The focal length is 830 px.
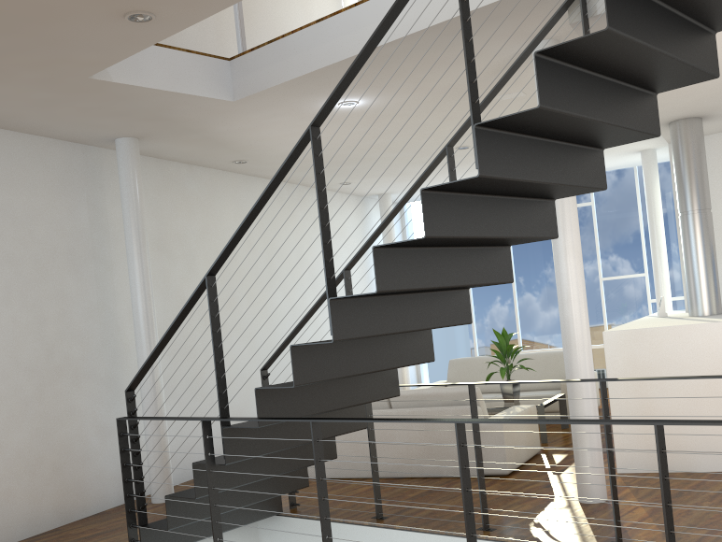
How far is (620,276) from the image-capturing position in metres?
9.05

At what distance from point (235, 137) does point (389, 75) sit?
1575mm

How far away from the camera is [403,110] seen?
5.52 m

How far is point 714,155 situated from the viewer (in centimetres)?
629

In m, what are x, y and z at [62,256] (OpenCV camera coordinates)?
(-1.89, -0.09, 5.35)

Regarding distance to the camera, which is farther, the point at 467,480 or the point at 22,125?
the point at 22,125

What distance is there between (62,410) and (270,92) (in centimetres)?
234

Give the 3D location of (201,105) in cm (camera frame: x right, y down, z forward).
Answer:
(-93, -97, 494)

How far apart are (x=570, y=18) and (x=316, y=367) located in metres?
1.79

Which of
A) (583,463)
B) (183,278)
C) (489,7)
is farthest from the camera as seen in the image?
(183,278)

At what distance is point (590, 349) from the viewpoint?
423 centimetres

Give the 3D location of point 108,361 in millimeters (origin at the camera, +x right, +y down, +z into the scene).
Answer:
(-1676, 603, 5590)

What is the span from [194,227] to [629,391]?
356 centimetres

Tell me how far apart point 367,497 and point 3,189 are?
282cm

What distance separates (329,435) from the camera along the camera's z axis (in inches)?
161

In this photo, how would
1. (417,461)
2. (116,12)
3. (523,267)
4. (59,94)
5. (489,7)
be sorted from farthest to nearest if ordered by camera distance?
(523,267), (417,461), (59,94), (489,7), (116,12)

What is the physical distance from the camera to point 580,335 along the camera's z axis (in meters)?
4.20

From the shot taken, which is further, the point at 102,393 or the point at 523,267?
the point at 523,267

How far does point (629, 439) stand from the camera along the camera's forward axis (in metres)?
4.76

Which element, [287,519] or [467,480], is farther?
[287,519]

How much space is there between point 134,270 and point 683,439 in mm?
3572

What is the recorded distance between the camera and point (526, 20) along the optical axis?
3965mm

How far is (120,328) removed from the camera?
18.8ft
